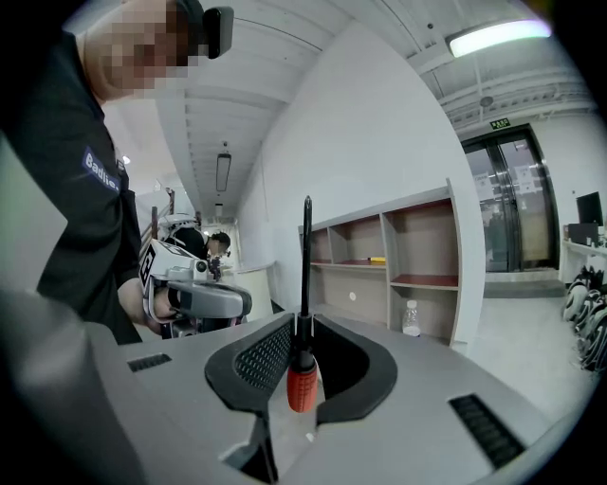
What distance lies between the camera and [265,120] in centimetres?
149.7

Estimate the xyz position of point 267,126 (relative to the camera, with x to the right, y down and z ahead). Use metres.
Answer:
(-0.509, -1.586, 1.598)

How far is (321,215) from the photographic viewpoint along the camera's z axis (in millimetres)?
961

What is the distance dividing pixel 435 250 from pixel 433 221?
0.109 m

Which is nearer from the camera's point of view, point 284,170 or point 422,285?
point 422,285

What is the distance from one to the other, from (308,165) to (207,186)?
2842mm

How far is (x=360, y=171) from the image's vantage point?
2.176ft

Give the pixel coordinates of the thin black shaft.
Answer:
(306, 255)

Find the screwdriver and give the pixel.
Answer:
(302,378)

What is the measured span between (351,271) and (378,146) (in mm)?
668

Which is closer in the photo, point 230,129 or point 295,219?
point 295,219

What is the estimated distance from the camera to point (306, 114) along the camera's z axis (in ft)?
3.109

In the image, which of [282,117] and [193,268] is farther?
[282,117]

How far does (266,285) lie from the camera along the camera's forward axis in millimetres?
1362

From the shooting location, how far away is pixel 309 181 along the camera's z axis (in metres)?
1.025

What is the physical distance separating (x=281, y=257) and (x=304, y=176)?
911 millimetres

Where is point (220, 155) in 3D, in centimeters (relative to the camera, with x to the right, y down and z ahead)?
(-112.0, -115.0, 155.6)

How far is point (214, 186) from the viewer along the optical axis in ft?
9.088

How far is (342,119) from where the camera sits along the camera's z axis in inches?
27.04
